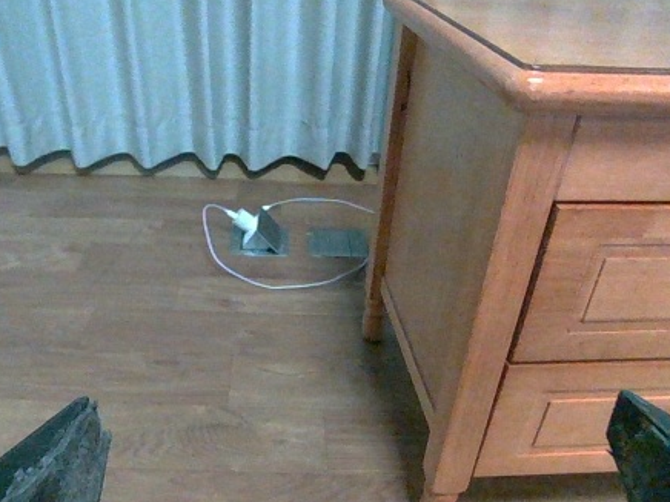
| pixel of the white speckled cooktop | No white speckled cooktop visible |
